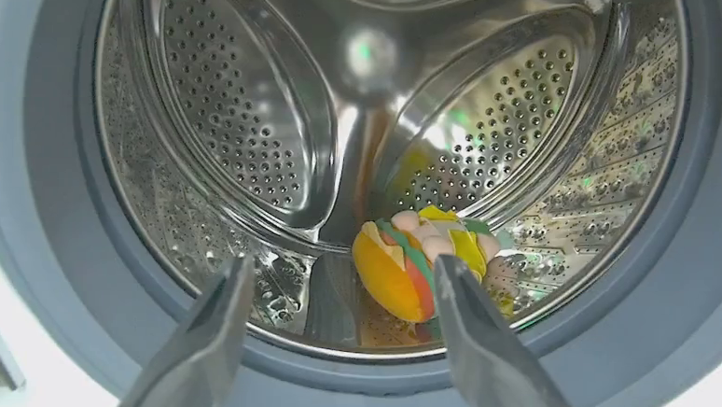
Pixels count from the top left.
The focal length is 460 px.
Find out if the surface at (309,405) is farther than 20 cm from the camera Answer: yes
